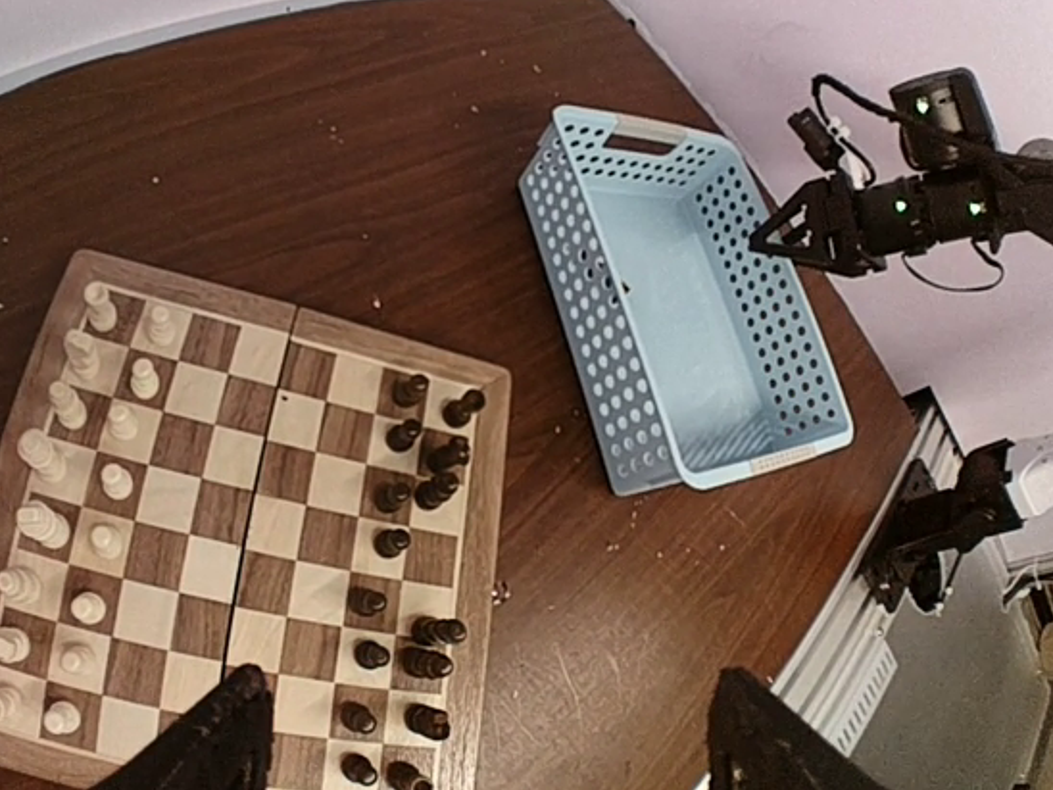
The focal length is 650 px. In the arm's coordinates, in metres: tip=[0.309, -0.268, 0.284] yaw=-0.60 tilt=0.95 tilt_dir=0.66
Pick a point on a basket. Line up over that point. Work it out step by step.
Basket: at (585, 275)
Where the gripper would land: (298, 671)
Offset right in the picture ~ 0.164 m
Offset up in the picture ~ 0.265 m
Picture right, in the arm's axes = (cos(yaw), sin(yaw)) = (cos(-0.60), sin(-0.60)) = (0.825, -0.565)
Picture up, in the arm's axes = (-sin(yaw), cos(yaw)) = (0.565, 0.825)
Move = offset right * picture right + offset up * picture up = 0.164 * (0.825, -0.565) + 0.265 * (0.565, 0.825) = (0.285, 0.126) m
New position = tip + move = (0.309, -0.268) + (0.285, 0.126) = (0.594, -0.142) m
Length of the move = sqrt(0.285**2 + 0.126**2) = 0.312 m
Lined up already (within 0.02 m)? 0.312 >= 0.02, so no
